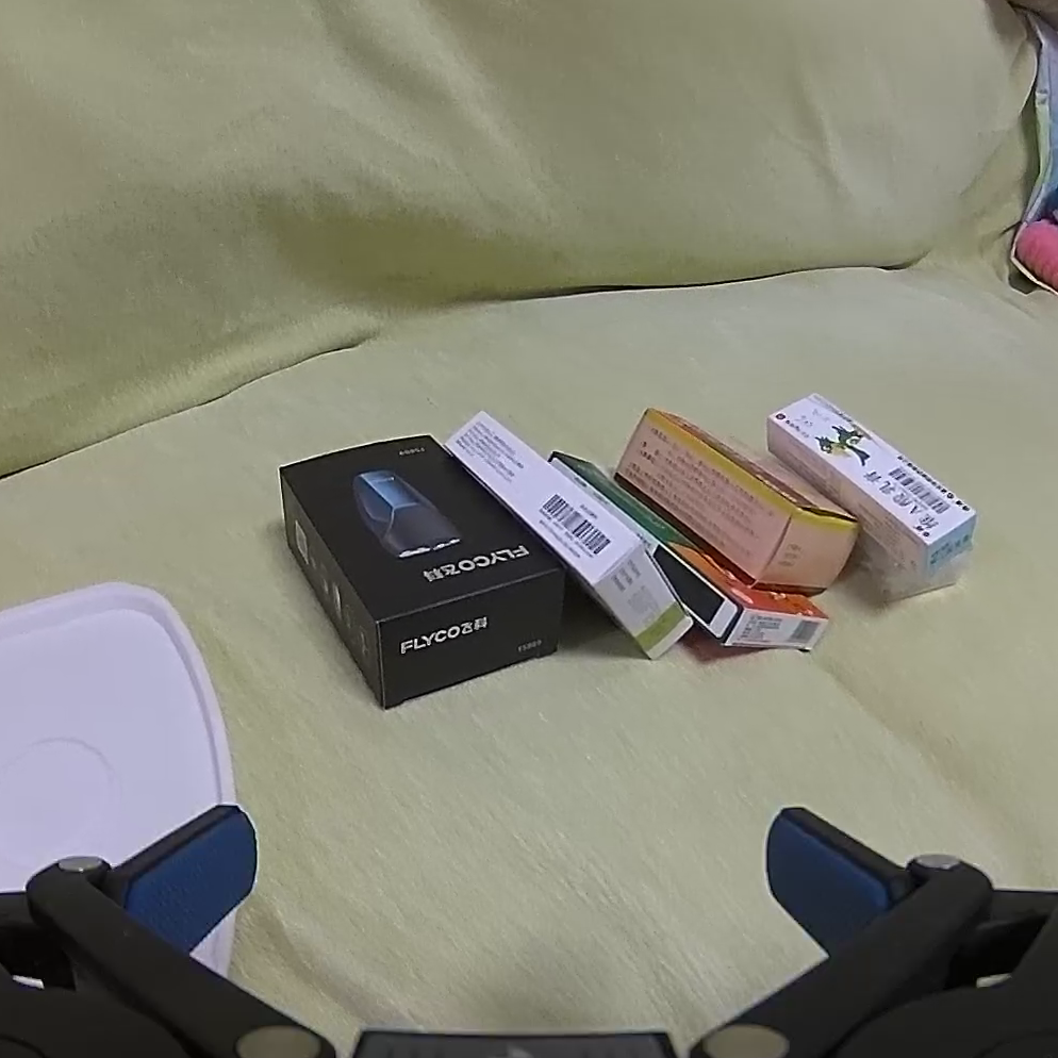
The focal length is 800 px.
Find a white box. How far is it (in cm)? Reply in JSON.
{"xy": [556, 530], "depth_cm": 30.3}
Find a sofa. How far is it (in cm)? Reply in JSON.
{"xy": [514, 201], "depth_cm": 56.2}
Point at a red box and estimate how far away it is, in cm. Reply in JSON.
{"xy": [762, 628], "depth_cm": 33.6}
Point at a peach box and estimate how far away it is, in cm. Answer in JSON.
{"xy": [731, 499], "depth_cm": 35.1}
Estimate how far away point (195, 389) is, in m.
0.497
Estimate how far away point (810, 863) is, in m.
0.118
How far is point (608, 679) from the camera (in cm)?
32.2
